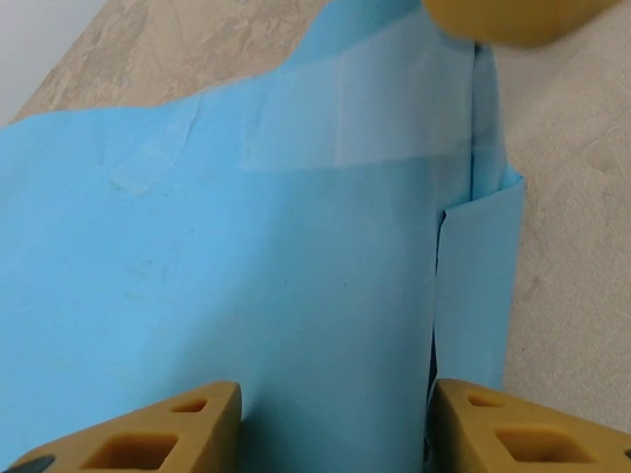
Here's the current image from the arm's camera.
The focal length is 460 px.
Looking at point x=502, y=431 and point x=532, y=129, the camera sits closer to point x=502, y=431.
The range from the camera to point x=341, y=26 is 9.9 cm.
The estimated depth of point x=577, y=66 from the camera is 16.8 cm.
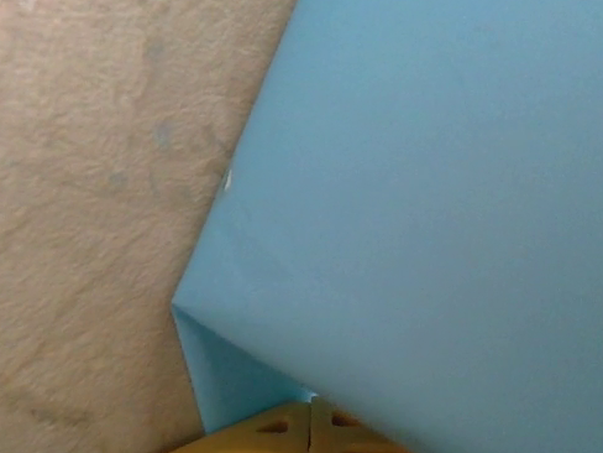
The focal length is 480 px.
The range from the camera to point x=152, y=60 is 6.1 cm.
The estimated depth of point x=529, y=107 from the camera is 5.0 cm.
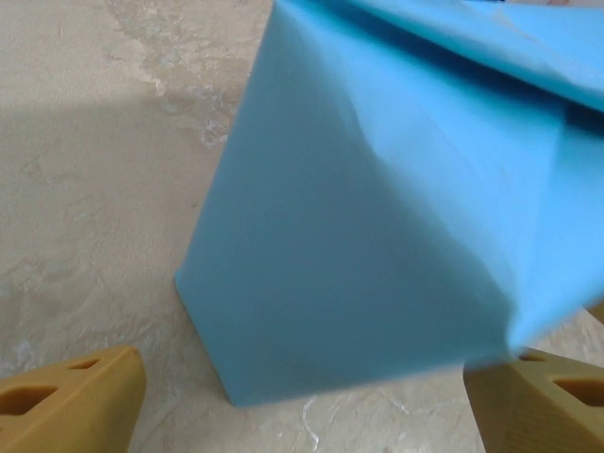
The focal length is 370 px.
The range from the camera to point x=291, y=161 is 7.4 cm.
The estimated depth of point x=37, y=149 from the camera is 18.7 cm.
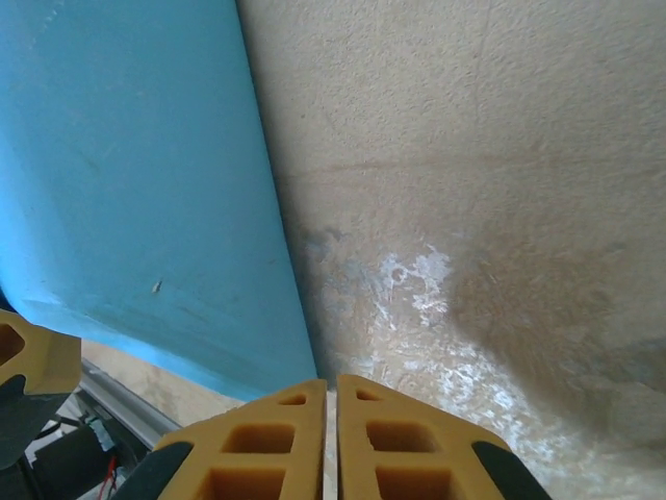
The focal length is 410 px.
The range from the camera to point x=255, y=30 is 11.5 cm.
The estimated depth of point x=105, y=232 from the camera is 8.8 cm.
